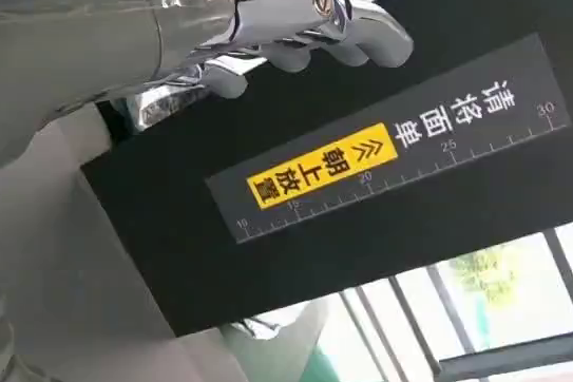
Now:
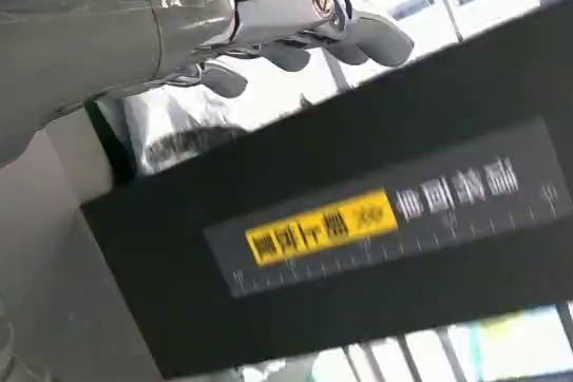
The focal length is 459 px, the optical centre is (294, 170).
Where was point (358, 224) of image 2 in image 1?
[358, 158]
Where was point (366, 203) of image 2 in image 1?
[365, 137]
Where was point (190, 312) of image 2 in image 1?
[196, 265]
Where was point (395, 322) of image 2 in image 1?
[400, 255]
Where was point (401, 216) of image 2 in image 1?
[401, 147]
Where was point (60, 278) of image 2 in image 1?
[65, 236]
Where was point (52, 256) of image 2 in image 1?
[55, 216]
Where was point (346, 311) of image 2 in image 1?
[351, 249]
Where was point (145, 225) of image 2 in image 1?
[145, 180]
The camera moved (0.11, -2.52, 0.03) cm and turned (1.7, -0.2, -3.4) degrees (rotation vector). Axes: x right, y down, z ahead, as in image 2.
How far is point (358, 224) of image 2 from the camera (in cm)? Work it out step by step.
Same point in image 1: (358, 158)
Lens distortion: small
Without the rotation = (358, 158) rotated by (-1.7, 0.2, 3.4) degrees = (360, 175)
Shift in y = 175 − 224 = -49 px
Pixels from centre = 175 − 170 = 5 px
Depth = (focal length × move down − pixels from centre × move ahead) / shift = (459 × (-2.52) − 5 × 0.03) / (-49) = (-1156.68 − 0.15) / (-49) = -1156.83 / (-49) = 23.6 cm
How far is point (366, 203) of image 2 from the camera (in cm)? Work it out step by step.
Same point in image 1: (365, 137)
Lens distortion: small
Without the rotation = (365, 137) rotated by (-1.7, 0.2, 3.4) degrees = (368, 155)
Shift in y = 155 − 203 = -48 px
Pixels from centre = 155 − 170 = -15 px
Depth = (focal length × move down − pixels from centre × move ahead) / shift = (459 × (-2.52) − (-15) × 0.03) / (-48) = (-1156.68 − (-0.45)) / (-48) = -1156.23 / (-48) = 24.1 cm
